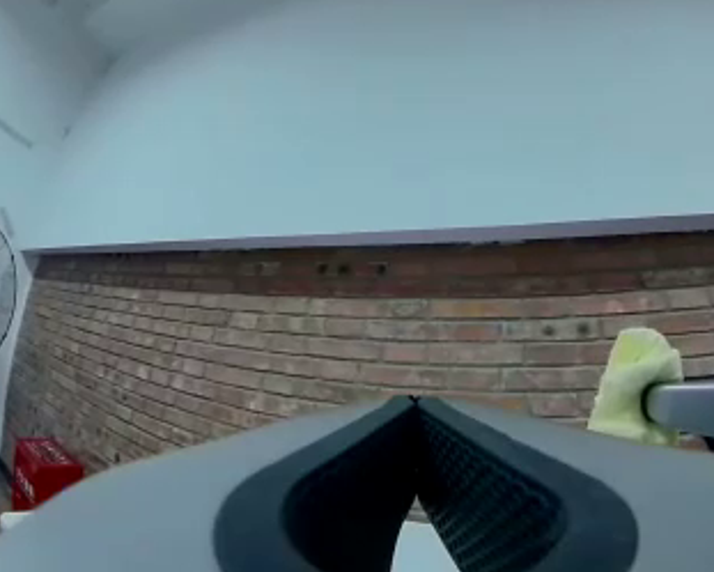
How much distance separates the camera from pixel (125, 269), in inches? 63.1 inches
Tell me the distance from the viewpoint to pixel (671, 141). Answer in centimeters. 62.6 centimeters
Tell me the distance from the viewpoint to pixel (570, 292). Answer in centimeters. 79.8 centimeters
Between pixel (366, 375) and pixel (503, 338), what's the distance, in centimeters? 38.5 centimeters
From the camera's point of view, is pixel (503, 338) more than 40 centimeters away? Yes
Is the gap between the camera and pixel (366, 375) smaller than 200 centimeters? Yes
